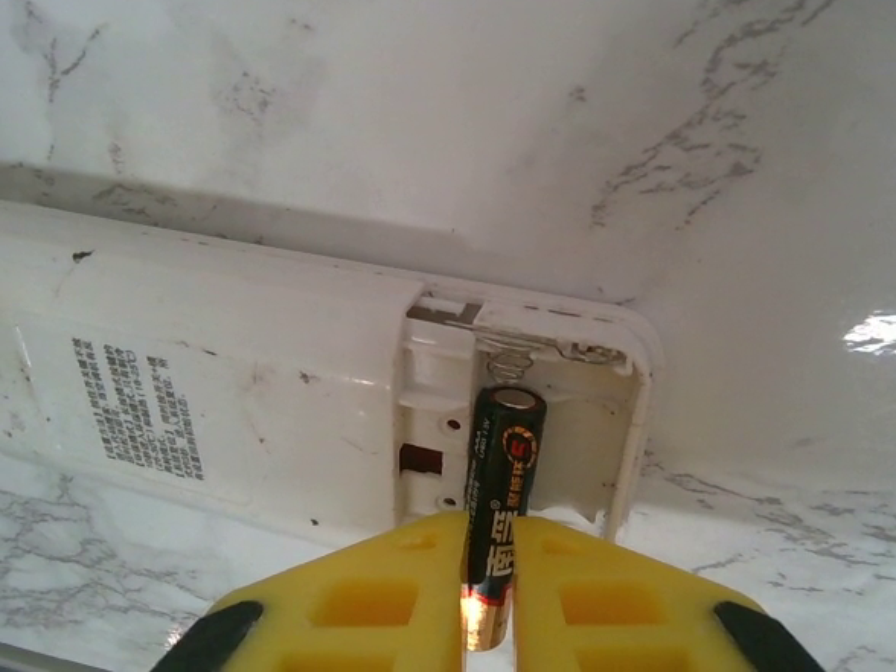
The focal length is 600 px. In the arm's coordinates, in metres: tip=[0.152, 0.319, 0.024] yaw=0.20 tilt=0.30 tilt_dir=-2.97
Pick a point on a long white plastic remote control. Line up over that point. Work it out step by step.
Long white plastic remote control: at (229, 375)
Where the gripper would land: (491, 542)
Error right in the picture ≈ -0.040 m
Error up in the picture ≈ 0.025 m
Picture right, in the arm's axes = (cos(yaw), sin(yaw)) = (cos(0.20), sin(0.20)) = (0.980, 0.199)
Picture up, in the arm's axes = (-sin(yaw), cos(yaw)) = (-0.199, 0.980)
Move = error right * picture right + error up * picture up = -0.040 * (0.980, 0.199) + 0.025 * (-0.199, 0.980) = (-0.044, 0.017) m
New position = tip + move = (0.152, 0.319) + (-0.044, 0.017) = (0.108, 0.336) m
Distance to move = sqrt((-0.044)^2 + 0.017^2) = 0.047 m
Already lined up (within 0.02 m)? 0.047 >= 0.02, so no
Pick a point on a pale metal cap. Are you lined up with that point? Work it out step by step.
Pale metal cap: at (518, 398)
Where the gripper would land: (491, 542)
Error right in the picture ≈ 0.004 m
Error up in the picture ≈ 0.026 m
Picture right, in the arm's axes = (cos(yaw), sin(yaw)) = (cos(0.20), sin(0.20)) = (0.980, 0.199)
Picture up, in the arm's axes = (-sin(yaw), cos(yaw)) = (-0.199, 0.980)
Move = error right * picture right + error up * picture up = 0.004 * (0.980, 0.199) + 0.026 * (-0.199, 0.980) = (-0.001, 0.026) m
New position = tip + move = (0.152, 0.319) + (-0.001, 0.026) = (0.151, 0.345) m
Distance to move = sqrt((-0.001)^2 + 0.026^2) = 0.026 m
Lined up (within 0.02 m)? 0.026 >= 0.02, so no
